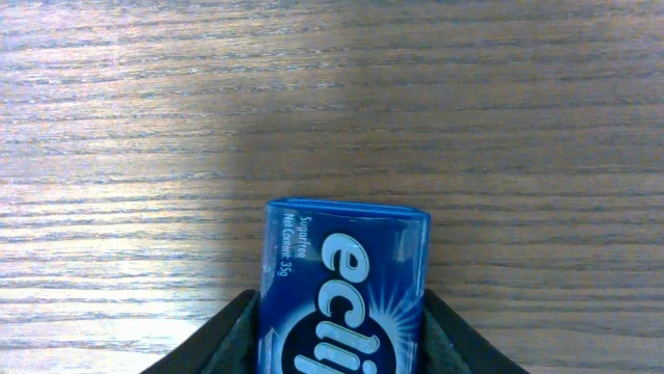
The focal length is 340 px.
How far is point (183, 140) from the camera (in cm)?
10.4
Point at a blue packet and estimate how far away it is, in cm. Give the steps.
Pixel: (344, 250)
Edges: (262, 284), (422, 296)
Size in pixels = sqrt((422 - 262)^2 + (296 - 284)^2) = 160 px
Physical size ≈ 3.7 cm
Depth = focal length * physical size / size in pixels = 340 * 3.7 / 160 = 7.9 cm
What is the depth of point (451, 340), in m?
0.065
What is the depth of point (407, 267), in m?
0.075
